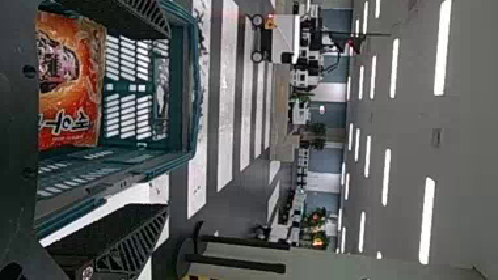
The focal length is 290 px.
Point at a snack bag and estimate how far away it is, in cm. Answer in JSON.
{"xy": [71, 37], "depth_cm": 31.7}
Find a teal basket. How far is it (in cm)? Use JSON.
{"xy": [152, 87], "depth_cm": 41.6}
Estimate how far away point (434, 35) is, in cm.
413.3
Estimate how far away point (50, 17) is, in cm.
29.5
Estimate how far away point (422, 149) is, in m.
4.33
